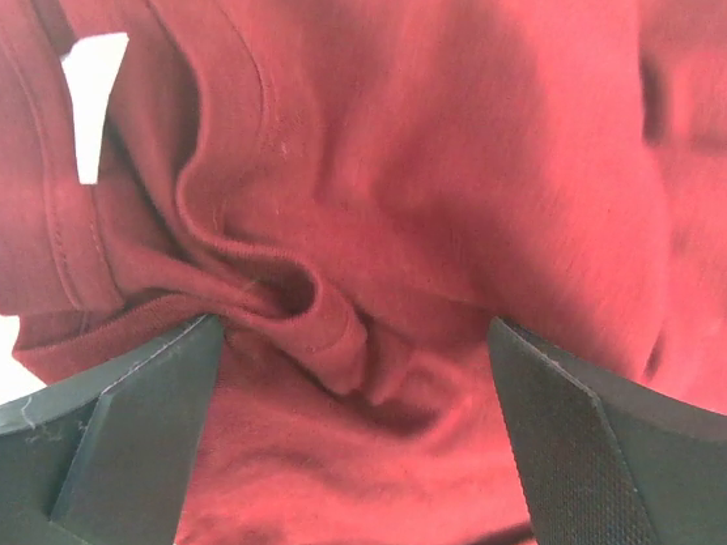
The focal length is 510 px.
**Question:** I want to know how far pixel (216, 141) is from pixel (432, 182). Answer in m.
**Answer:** Looks like 0.051 m.

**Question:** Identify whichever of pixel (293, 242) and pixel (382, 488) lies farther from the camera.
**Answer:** Pixel (382, 488), by depth.

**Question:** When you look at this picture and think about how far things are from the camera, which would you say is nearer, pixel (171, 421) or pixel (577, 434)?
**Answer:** Pixel (577, 434) is nearer.

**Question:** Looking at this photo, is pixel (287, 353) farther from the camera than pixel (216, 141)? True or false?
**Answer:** true

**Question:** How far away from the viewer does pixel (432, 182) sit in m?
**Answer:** It's about 0.124 m away.

